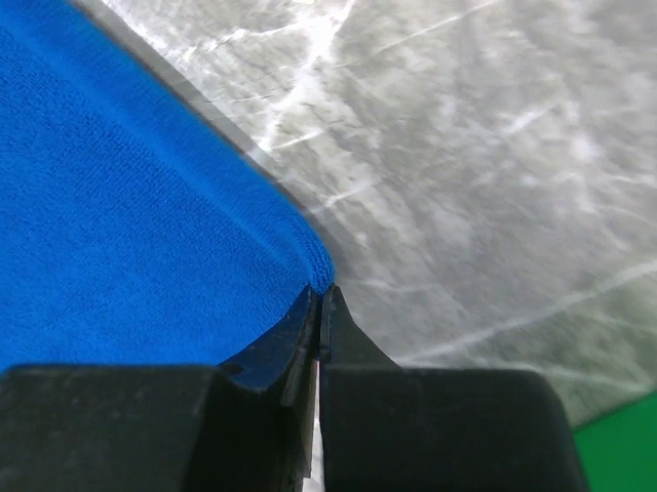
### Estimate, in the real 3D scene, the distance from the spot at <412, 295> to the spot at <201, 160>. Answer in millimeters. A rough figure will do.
About 91 mm.

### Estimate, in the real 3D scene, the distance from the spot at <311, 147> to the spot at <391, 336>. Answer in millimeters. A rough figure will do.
About 83 mm.

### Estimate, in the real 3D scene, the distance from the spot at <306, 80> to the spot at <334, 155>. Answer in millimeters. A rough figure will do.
About 25 mm.

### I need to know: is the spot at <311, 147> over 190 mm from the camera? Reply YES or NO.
NO.

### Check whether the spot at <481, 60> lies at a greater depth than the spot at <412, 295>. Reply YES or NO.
NO.

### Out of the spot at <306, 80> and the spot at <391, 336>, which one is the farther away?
The spot at <391, 336>.

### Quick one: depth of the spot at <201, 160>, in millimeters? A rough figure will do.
About 133 mm.

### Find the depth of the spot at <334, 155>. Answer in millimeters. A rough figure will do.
About 134 mm.

